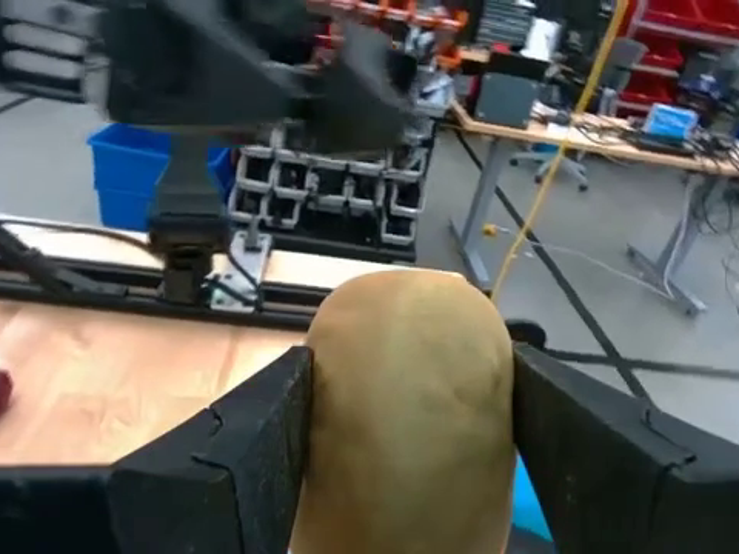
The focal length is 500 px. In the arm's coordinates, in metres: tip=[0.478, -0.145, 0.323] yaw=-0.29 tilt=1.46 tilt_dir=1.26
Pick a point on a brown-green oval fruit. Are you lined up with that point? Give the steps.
Brown-green oval fruit: pixel (410, 399)
Where the gripper would land if lowered vertically: (407, 365)
Error right in the picture ≈ -0.002 m
Error up in the picture ≈ -0.018 m
Picture right, in the arm's axes = (cos(yaw), sin(yaw)) = (cos(-0.29), sin(-0.29)) = (0.958, -0.286)
Picture up, in the arm's axes = (-sin(yaw), cos(yaw)) = (0.286, 0.958)
Move = error right · picture right + error up · picture up = -0.002 · (0.958, -0.286) + (-0.018) · (0.286, 0.958) = (-0.007, -0.017) m
New position = tip + move = (0.478, -0.145) + (-0.007, -0.017) = (0.471, -0.162) m
Distance to move = √((-0.007)² + (-0.017)²) = 0.018 m
Lined up (within 0.02 m)? 0.018 < 0.02, so yes
